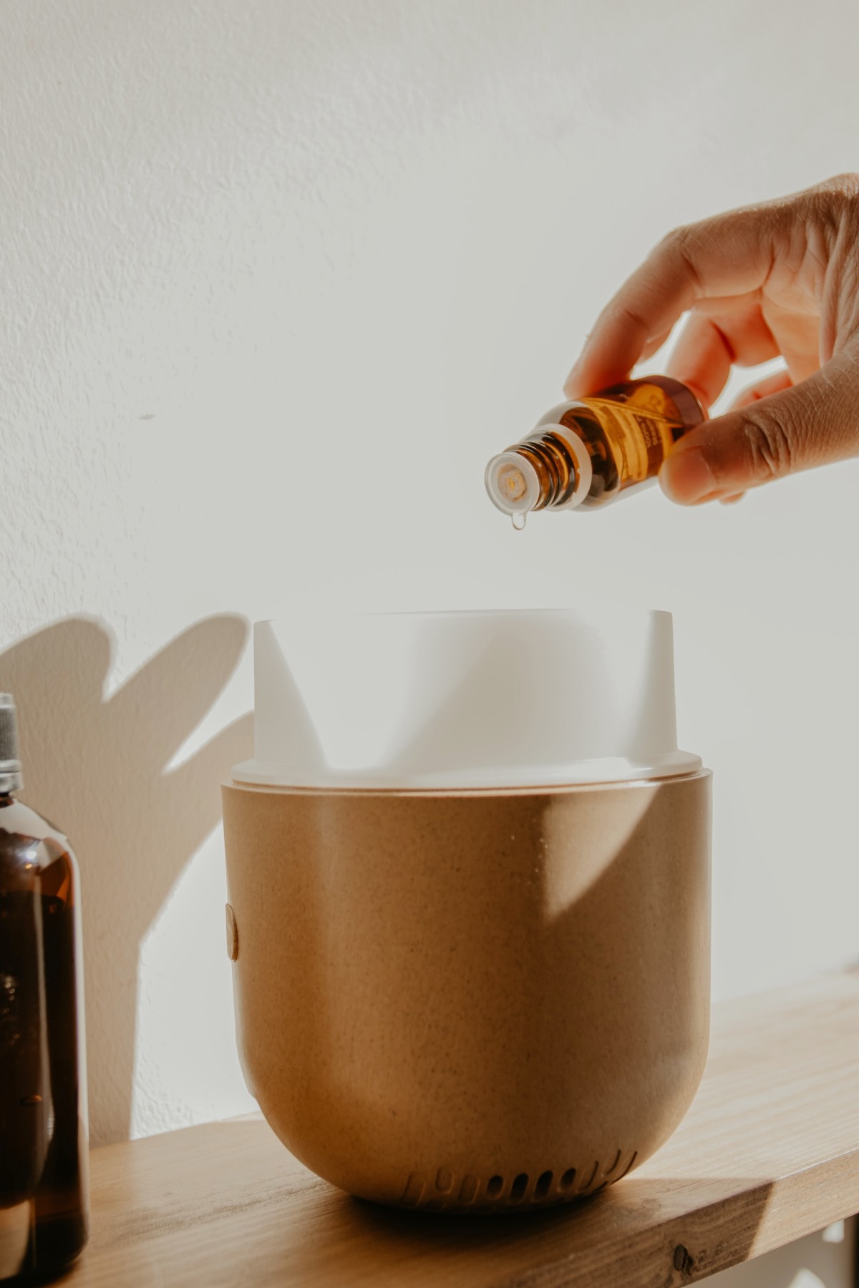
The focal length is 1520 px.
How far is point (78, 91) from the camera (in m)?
0.449
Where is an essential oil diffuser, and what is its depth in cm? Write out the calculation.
Pixel: (472, 901)
Endpoints: (461, 613), (477, 1211)
Span in the image = sqrt((477 - 461)^2 + (1211 - 613)^2) = 598 px
Real span: about 14.7 cm
Distance from the camera = focal length * real span / span in the image = 1520 * 14.7 / 598 = 37.4 cm
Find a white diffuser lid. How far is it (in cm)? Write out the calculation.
Pixel: (465, 698)
Endpoints: (256, 706), (670, 695)
Span in the image = sqrt((670 - 256)^2 + (706 - 695)^2) = 414 px
Real span: about 10.3 cm
Distance from the camera = focal length * real span / span in the image = 1520 * 10.3 / 414 = 37.8 cm
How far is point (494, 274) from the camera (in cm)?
53.9
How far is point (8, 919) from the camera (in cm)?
36.3
